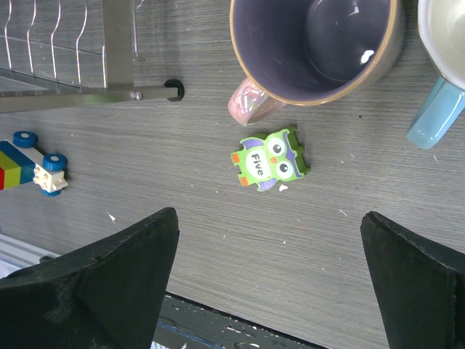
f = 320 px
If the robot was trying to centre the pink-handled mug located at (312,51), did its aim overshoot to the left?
yes
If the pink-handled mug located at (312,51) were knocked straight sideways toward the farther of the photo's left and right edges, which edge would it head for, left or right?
left
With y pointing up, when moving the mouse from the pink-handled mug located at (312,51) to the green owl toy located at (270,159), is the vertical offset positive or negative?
negative
